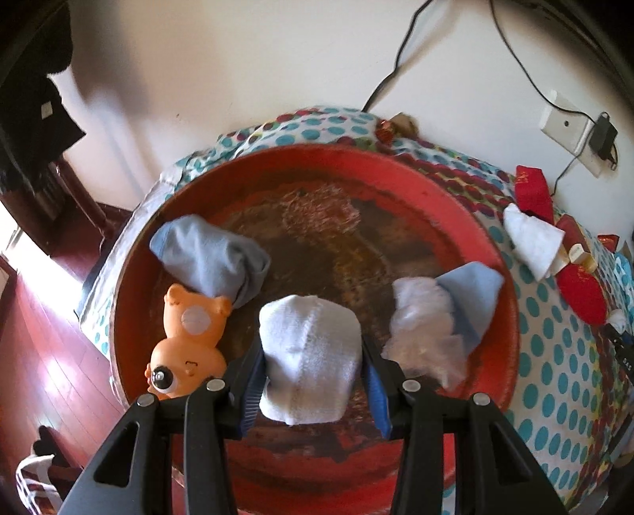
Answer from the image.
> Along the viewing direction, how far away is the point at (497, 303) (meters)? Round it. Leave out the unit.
0.16
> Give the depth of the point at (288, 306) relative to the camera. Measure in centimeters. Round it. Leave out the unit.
10
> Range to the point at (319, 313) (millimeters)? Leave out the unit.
102
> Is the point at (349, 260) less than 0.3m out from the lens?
Yes
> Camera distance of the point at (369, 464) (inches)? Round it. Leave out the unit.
5
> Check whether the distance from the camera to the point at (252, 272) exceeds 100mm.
Yes
